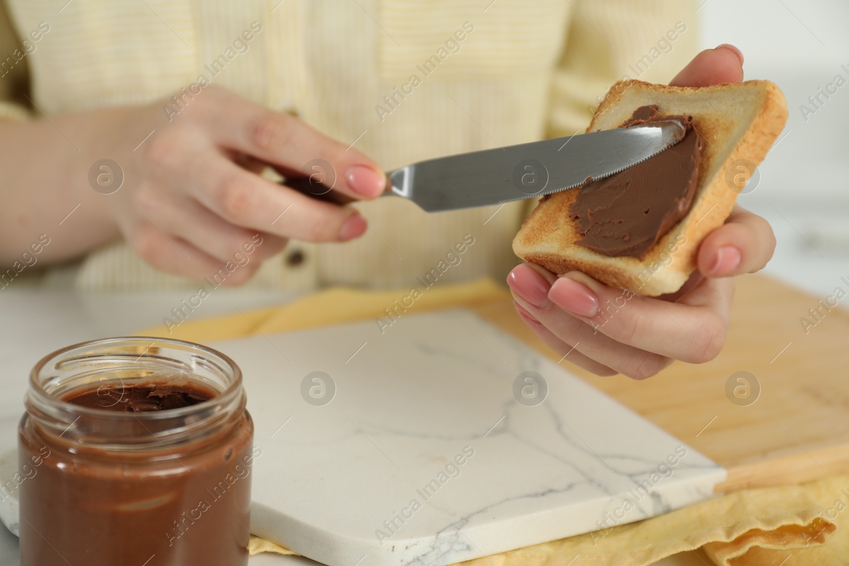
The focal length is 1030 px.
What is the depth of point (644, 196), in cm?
39.7
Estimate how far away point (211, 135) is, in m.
0.49
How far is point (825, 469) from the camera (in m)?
0.46
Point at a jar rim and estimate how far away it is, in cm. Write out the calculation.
Position in the image: (133, 416)
Edges: (29, 380), (240, 377)
Apparent span = sqrt((240 - 29)**2 + (380 - 377)**2) = 211 px
Actual span ~ 6.8 cm
Depth = focal length * actual span / apparent span = 1030 * 6.8 / 211 = 33.2 cm
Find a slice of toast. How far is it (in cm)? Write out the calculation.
Position in the image: (714, 198)
Edges: (559, 274), (775, 86)
Apparent span = sqrt((775 - 559)**2 + (274 - 86)**2) = 286 px
Actual span ~ 11.1 cm
Depth = focal length * actual span / apparent span = 1030 * 11.1 / 286 = 40.0 cm
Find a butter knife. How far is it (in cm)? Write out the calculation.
Position in the image: (513, 167)
Edges: (292, 188), (683, 137)
Apparent span = sqrt((683 - 292)**2 + (188 - 137)**2) = 394 px
Actual span ~ 16.3 cm
Depth = focal length * actual span / apparent span = 1030 * 16.3 / 394 = 42.6 cm
